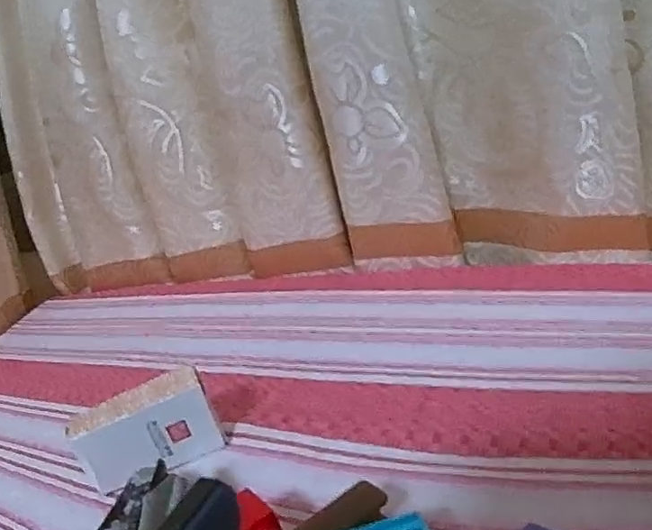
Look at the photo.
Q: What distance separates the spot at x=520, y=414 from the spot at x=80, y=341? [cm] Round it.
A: 38 centimetres.
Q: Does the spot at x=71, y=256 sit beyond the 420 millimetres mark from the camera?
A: Yes.
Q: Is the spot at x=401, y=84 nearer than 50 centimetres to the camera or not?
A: Yes.
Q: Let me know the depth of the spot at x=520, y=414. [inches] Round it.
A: 10 inches.
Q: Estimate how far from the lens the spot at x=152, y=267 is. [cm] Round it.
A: 54 centimetres.
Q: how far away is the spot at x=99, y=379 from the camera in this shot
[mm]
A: 386 millimetres.
